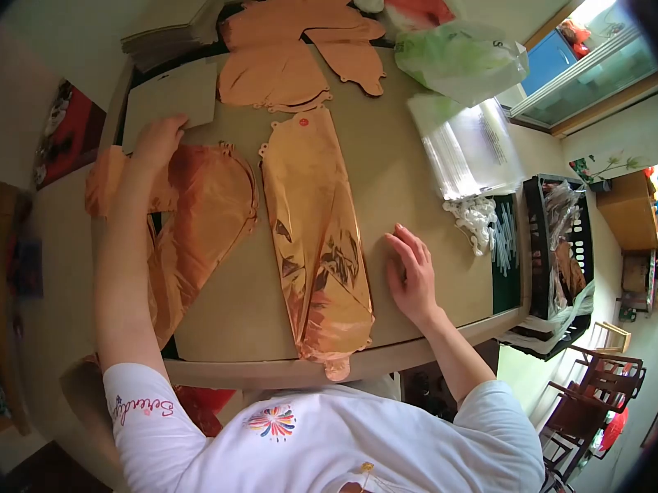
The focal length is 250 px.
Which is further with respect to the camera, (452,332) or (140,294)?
(452,332)

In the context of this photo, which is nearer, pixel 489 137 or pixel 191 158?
pixel 191 158

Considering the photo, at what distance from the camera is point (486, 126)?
415 mm

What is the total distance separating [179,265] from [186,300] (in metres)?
0.059

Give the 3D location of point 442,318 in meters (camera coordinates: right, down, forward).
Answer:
(0.181, 0.114, 0.363)

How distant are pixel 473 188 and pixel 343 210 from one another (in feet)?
0.815

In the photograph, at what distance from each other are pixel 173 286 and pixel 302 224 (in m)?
0.237

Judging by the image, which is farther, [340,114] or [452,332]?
[340,114]

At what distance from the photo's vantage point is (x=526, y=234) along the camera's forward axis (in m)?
0.445

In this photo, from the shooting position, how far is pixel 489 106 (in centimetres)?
42.2

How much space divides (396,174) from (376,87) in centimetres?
18.0

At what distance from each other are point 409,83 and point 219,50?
40.3cm

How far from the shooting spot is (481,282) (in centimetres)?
42.2

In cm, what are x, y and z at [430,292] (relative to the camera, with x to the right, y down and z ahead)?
(15.6, 7.1, 36.2)

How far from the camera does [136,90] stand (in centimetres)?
33.8

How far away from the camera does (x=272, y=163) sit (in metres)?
0.375

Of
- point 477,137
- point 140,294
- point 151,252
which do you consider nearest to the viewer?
point 140,294

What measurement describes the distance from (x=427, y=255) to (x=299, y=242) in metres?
0.197

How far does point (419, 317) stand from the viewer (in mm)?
358

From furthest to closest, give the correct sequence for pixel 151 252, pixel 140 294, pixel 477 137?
pixel 477 137, pixel 151 252, pixel 140 294

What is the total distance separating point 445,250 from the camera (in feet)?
1.383

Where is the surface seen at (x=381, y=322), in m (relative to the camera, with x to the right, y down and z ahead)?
(0.085, 0.121, 0.387)

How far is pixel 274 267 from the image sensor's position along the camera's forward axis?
0.374m
